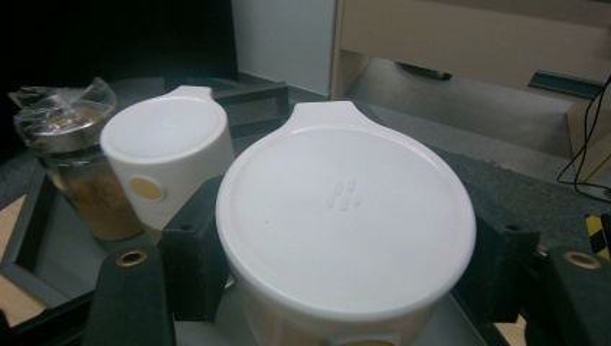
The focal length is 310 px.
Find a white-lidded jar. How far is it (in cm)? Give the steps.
Position in the image: (346, 216)
Edges: (216, 223), (474, 223)
Size in pixels = 474 − 216 = 258 px
Physical size ≈ 6.1 cm
Distance from the camera = focal length × physical size / size in pixels = 310 × 6.1 / 258 = 7.3 cm
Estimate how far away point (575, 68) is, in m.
1.19
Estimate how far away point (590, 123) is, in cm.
130.8
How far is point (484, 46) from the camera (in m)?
1.26
